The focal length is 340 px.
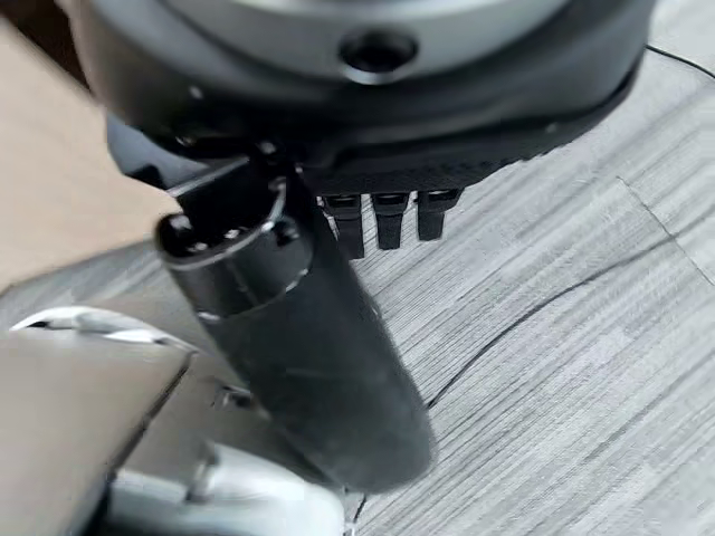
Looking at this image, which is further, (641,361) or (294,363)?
(641,361)

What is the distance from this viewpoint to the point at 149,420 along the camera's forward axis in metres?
0.15

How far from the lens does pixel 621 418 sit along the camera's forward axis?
0.51 metres

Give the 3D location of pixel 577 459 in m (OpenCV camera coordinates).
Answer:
(0.328, 0.267, 0.502)

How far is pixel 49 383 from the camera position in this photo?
0.524ft

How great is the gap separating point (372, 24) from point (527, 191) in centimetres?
59.1

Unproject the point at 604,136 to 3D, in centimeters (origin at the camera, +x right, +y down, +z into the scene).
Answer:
(40.6, -23.2, 55.2)

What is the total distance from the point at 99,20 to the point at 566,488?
2.178 ft

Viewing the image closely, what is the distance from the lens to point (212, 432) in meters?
0.15

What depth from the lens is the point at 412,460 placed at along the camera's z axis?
0.453 ft

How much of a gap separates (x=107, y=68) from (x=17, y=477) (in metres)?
0.15

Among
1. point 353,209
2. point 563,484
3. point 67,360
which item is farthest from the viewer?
point 563,484

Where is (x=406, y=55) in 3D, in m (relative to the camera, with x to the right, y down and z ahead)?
(0.006, -0.028, 0.043)

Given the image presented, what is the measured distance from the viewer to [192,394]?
168 mm

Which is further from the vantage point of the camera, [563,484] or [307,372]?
[563,484]

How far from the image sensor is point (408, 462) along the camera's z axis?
137mm

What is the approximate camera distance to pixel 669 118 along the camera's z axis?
548 millimetres

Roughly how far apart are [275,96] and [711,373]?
73.3cm

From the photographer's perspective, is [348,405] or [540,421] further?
[540,421]

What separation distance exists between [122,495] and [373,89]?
0.526 feet

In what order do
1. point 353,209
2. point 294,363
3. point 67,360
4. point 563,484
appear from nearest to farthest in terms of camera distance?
point 294,363
point 353,209
point 67,360
point 563,484

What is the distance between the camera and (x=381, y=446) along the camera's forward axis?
107mm
